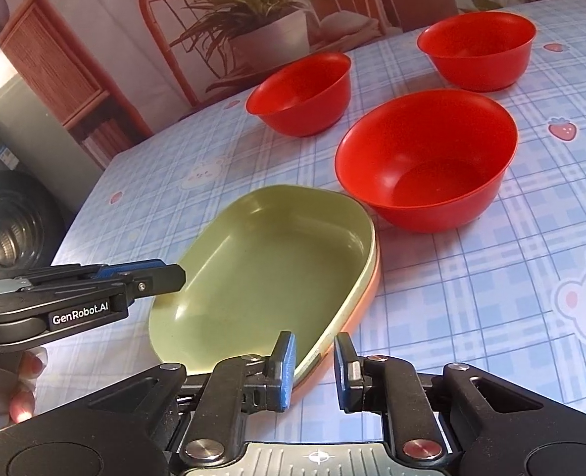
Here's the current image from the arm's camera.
Input: how far apart the washing machine at <10, 230> and pixel <325, 11>
Round it.
Output: 1.42 meters
Input: Tell me the distance between the camera and the washing machine at <10, 230>. Round it.
Output: 1.19 meters
Input: what is distance of pixel <351, 194> to the camera
Round it.
Output: 0.21 meters
Input: What's the range from the camera to the green plate at <262, 284>? Round it.
Output: 0.23 meters
Input: I need to know: is pixel <138, 314> over 0.2 meters from the camera?
Output: yes
Input: Give me the range from the camera to pixel <91, 226>. Round it.
Output: 0.52 meters
Input: Tell me how far into the scene pixel <117, 452> sits, measured from the camera. Round it.
Output: 0.05 meters
Input: which is deeper pixel <267, 216> or pixel <317, 396>
Output: pixel <267, 216>
